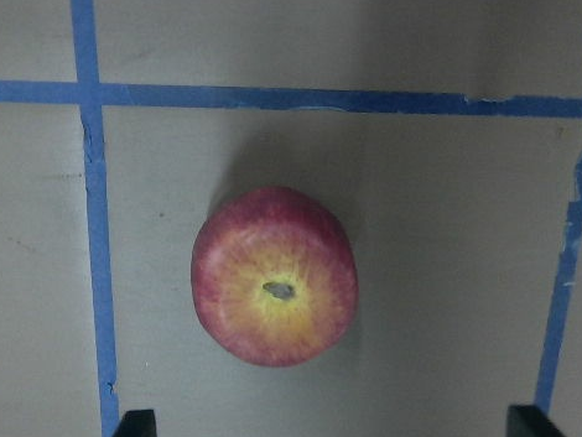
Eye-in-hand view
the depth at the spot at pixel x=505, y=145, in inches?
approximately 11.0 in
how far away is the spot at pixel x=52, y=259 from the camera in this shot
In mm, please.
approximately 286 mm
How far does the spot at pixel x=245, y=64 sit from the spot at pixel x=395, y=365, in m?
approximately 0.177 m
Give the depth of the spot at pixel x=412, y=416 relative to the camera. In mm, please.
approximately 325 mm
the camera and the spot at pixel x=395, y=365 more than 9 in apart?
yes
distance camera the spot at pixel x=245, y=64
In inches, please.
approximately 10.3 in
